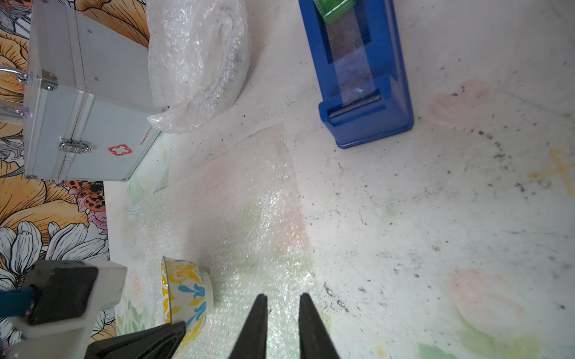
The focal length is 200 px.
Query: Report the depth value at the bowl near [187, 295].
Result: 25.4cm
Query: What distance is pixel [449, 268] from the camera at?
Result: 14.8cm
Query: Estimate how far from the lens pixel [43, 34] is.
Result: 27.5cm
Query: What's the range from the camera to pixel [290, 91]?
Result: 22.6cm
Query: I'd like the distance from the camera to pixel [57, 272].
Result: 13.7cm
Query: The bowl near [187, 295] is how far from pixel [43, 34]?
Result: 38.4cm
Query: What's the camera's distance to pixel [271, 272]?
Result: 24.2cm
